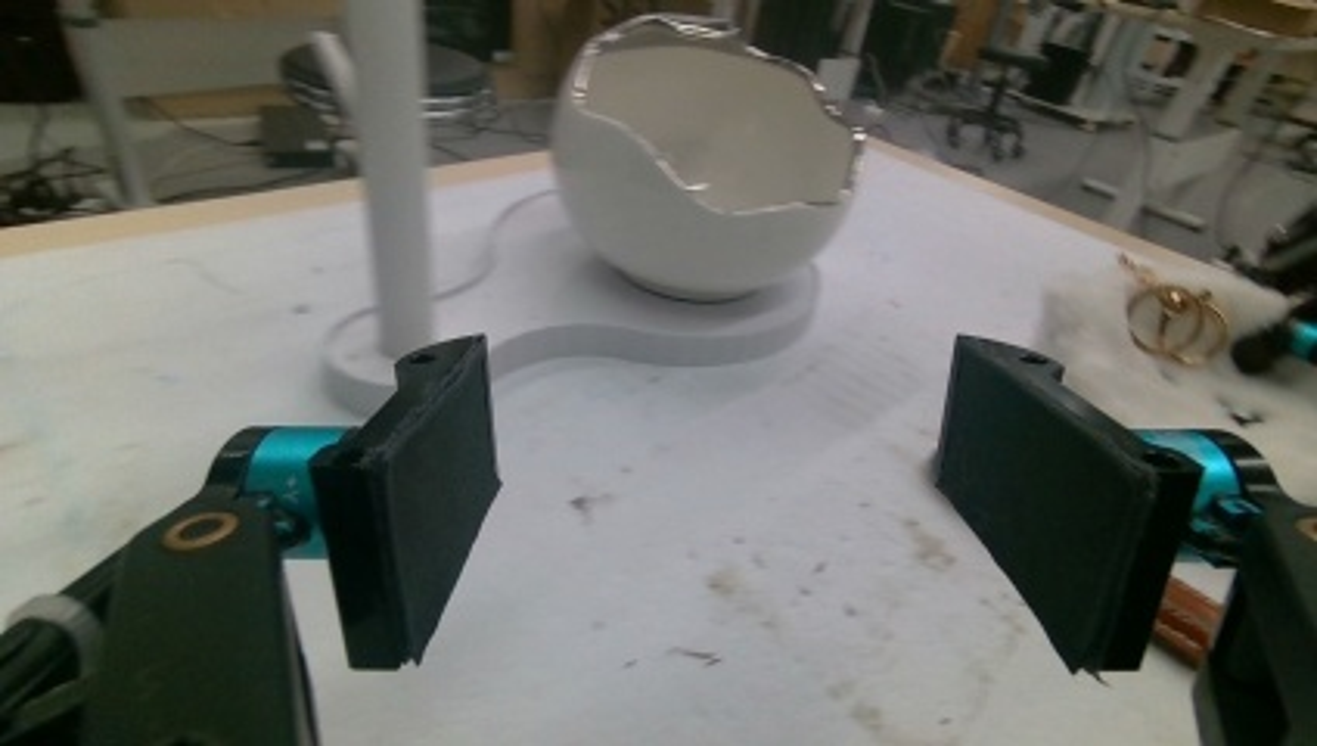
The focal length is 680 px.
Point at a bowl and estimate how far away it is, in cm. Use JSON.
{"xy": [706, 153], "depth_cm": 34.6}
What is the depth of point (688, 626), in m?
0.187
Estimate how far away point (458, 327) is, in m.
0.267
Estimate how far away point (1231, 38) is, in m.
2.474
